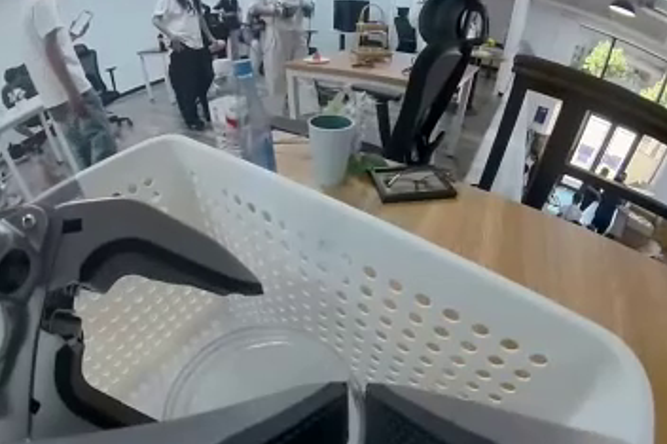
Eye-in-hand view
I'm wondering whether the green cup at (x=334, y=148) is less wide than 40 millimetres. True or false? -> false
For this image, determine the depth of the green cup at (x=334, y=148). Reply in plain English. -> From where the picture was taken, the green cup at (x=334, y=148) is about 49.5 centimetres away.
